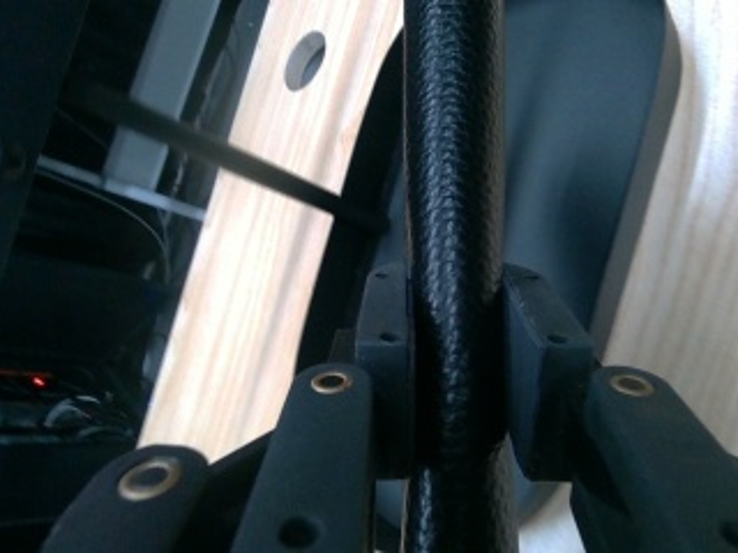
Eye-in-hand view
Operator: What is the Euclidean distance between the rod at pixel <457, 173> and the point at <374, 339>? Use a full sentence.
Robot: The Euclidean distance from the rod at pixel <457, 173> to the point at <374, 339> measures 37 mm.
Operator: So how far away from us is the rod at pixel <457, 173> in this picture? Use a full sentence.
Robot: The rod at pixel <457, 173> has a depth from the camera of 95 mm.
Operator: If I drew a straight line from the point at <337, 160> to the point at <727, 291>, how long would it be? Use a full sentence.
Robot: The straight-line distance between the point at <337, 160> and the point at <727, 291> is 245 mm.
